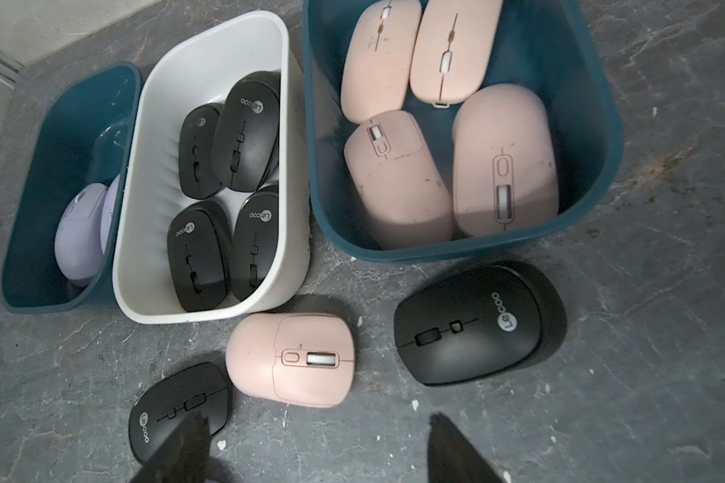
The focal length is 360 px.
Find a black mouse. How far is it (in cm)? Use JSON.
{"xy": [479, 325], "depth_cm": 20.3}
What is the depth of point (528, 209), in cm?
21.0
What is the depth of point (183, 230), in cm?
31.4
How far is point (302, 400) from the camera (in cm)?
23.8
